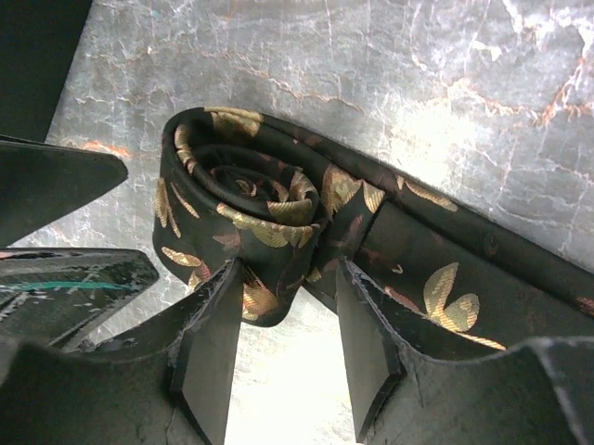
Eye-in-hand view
distance camera point column 591, row 235
Measure in inches. Digits only.
Answer:
4.8
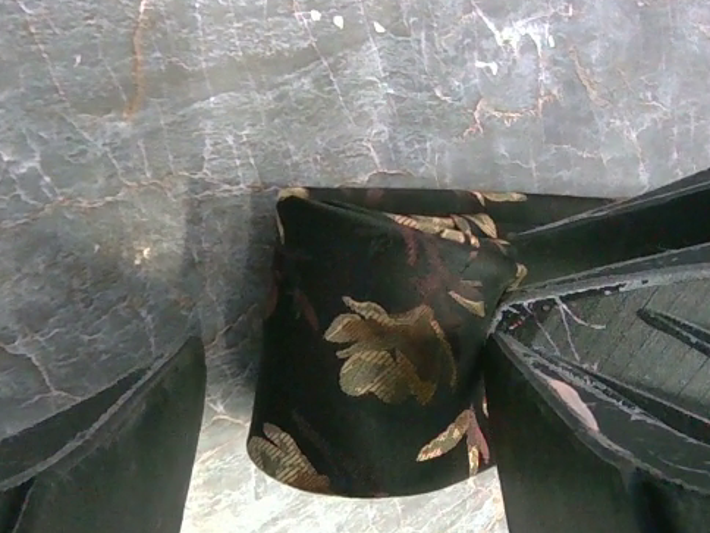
distance camera point column 688, row 204
Measure in inches. Digits only.
Answer:
6.6
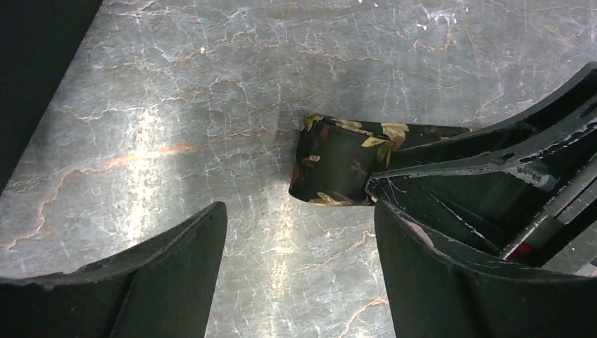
distance camera point column 311, row 52
Measure in inches. Digits only.
Answer:
8.7
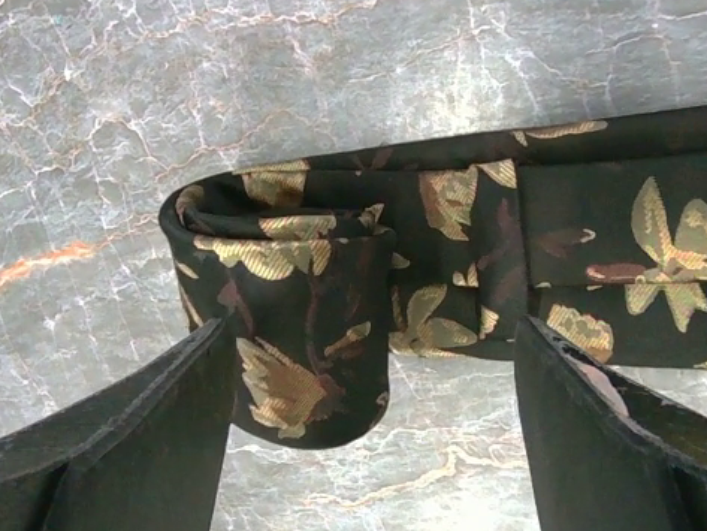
distance camera point column 190, row 196
Measure in inches. Digits only.
Answer:
7.2
